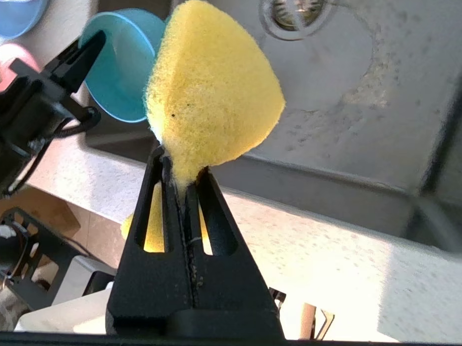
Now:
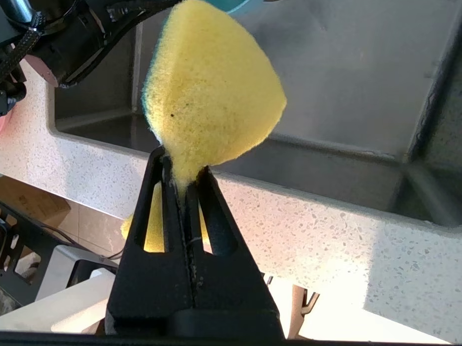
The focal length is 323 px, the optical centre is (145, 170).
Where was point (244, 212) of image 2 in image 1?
[261, 231]
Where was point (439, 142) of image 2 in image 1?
[448, 177]
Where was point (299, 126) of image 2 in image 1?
[313, 156]
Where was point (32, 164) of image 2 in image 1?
[59, 176]
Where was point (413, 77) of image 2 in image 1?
[422, 116]
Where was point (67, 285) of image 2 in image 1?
[83, 294]
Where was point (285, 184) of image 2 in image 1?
[300, 206]
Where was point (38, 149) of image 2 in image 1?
[67, 162]
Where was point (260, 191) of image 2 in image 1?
[277, 211]
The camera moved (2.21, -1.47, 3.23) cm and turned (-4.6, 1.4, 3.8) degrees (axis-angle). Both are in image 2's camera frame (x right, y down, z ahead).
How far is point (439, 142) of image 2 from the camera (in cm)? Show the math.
Match in image 1: (448, 177)
Lens distortion: too large to triangulate
Depth by eye ~ 39.3 cm
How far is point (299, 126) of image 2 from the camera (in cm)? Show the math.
Match in image 1: (313, 156)
Lens distortion: small
Corrected for the turn = (313, 156) rotated by (4.6, -1.4, -3.8) degrees = (302, 119)
Shift in y = 119 - 126 = -7 px, too small to triangulate
Depth by eye ~ 49.9 cm
